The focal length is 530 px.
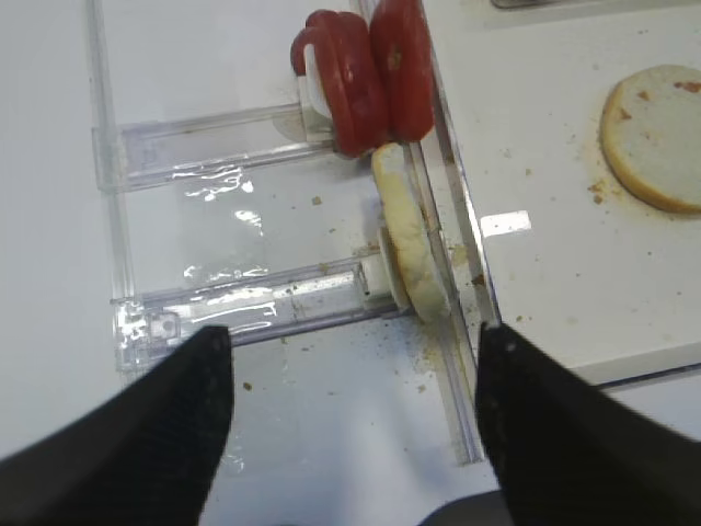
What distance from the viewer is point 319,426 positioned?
0.933ft

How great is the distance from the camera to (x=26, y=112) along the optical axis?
31.9 cm

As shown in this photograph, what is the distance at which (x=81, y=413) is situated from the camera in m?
0.282

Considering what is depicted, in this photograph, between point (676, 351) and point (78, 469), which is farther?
point (676, 351)

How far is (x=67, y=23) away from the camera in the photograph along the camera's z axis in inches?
13.12

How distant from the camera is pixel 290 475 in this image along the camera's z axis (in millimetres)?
278

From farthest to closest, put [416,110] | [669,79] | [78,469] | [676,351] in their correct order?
[669,79] → [676,351] → [416,110] → [78,469]

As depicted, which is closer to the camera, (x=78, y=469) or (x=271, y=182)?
(x=78, y=469)

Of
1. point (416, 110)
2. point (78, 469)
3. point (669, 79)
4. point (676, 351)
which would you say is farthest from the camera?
point (669, 79)

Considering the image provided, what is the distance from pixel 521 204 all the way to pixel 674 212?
85 millimetres

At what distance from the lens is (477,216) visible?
312 millimetres

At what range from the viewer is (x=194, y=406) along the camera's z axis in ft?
0.311

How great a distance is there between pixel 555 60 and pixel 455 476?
251 mm

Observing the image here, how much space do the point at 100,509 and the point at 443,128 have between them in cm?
29.1

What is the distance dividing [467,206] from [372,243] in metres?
0.059

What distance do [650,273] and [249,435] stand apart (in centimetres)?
23.9

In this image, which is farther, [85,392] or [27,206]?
[27,206]

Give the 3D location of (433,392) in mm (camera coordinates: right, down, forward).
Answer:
(44, 84, 291)

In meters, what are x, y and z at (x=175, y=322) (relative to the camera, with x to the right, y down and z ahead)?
(-0.096, 0.047, 0.294)

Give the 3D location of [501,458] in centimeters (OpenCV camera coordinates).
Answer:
(2.9, 4.3, 10.5)

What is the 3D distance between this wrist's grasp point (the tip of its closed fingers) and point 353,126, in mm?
175

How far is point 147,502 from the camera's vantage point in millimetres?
74

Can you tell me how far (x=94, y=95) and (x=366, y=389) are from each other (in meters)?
0.234

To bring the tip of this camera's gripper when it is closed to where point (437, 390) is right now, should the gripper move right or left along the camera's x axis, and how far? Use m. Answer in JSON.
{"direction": "right", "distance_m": 0.045}

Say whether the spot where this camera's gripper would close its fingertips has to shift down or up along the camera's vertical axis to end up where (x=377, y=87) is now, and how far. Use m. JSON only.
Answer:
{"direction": "up", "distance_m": 0.106}

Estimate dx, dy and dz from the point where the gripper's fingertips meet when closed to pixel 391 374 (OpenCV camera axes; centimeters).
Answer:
(2.0, 4.6, 17.1)

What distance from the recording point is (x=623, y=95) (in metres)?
0.319
